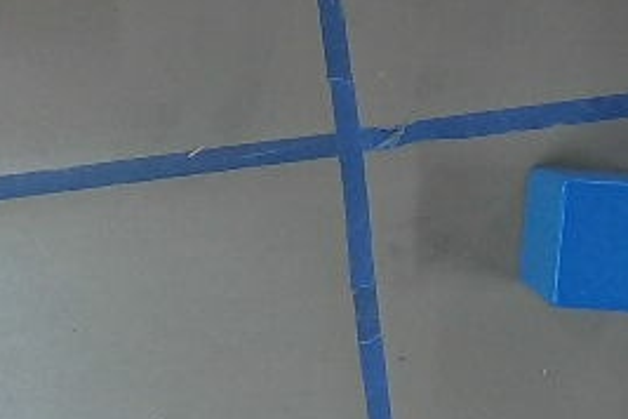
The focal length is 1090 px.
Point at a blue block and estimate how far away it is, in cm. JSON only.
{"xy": [605, 231], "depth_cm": 40.2}
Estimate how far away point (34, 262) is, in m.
0.454
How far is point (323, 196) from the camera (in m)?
0.451
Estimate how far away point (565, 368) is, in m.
0.460
